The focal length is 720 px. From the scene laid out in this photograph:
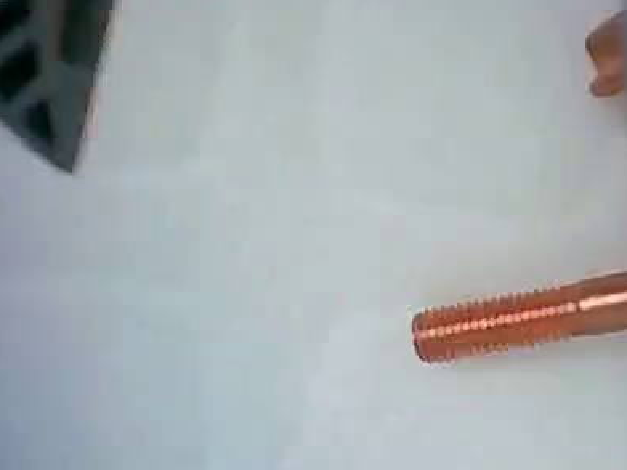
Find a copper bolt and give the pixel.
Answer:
[621, 300]

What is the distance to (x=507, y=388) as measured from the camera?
0.250m

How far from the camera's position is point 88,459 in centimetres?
27.0

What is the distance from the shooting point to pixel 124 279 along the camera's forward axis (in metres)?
0.286

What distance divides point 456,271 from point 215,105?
0.384 feet

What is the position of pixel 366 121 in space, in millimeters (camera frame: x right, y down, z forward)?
(21, -44, 285)

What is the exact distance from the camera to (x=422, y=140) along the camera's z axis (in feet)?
0.917

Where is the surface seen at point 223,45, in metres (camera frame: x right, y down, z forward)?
(-0.036, -0.076, 0.304)

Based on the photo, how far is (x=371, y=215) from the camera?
0.276 metres

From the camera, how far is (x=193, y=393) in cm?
27.0

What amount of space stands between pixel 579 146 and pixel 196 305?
0.157 m

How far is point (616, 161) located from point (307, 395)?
0.144 m

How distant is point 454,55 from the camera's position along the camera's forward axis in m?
0.285

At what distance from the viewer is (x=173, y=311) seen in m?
0.279

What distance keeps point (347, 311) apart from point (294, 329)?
21mm
